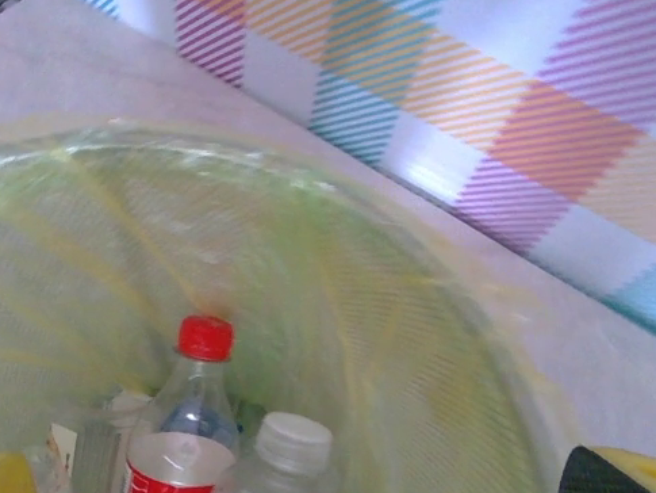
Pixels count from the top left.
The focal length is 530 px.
Find the distance between the spot at pixel (145, 52) and the camera. Report lengths in cm. A rough figure will do.
60 centimeters
How far is the spot at pixel (276, 337) from where the picture was taken? Report lengths in cm. A rough figure will do.
29 centimeters
Say the depth of the red-capped plastic bottle @ (181, 451). Report lengths in cm. A rough figure will do.
28 centimeters
